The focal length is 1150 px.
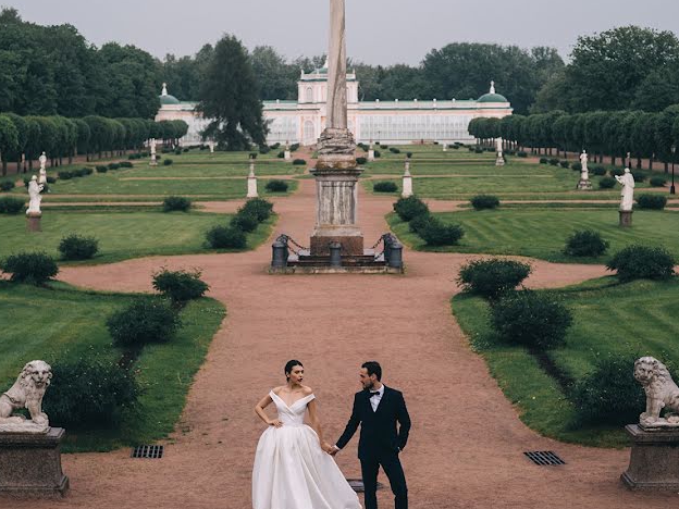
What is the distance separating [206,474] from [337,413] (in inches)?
131

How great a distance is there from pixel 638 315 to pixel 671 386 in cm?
1146

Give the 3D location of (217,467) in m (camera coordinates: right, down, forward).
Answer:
(-1.50, 2.60, 14.17)

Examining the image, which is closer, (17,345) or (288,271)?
(17,345)

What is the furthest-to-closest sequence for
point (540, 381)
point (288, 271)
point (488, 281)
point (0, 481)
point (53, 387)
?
point (288, 271), point (488, 281), point (540, 381), point (53, 387), point (0, 481)

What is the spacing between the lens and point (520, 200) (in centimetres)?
5611

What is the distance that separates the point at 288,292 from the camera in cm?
2807

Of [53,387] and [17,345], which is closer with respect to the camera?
[53,387]

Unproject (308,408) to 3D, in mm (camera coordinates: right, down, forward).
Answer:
(-303, 1502, 11302)

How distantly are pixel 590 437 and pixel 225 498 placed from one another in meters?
5.36

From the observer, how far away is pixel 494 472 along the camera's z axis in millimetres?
13922

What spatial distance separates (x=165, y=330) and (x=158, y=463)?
724 centimetres

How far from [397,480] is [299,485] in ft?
3.14

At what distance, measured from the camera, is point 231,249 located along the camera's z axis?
3676cm

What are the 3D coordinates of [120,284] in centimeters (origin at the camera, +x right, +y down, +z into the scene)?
(-561, 76, 2957)

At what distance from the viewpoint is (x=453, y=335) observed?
74.1 feet

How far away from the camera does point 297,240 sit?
38437 mm

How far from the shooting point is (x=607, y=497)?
12664 millimetres

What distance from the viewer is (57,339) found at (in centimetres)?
2183

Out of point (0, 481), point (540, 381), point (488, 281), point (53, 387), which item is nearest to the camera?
point (0, 481)

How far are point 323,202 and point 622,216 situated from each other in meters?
15.3

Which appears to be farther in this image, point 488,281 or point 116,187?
point 116,187

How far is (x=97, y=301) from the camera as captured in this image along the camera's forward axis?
26.6 metres
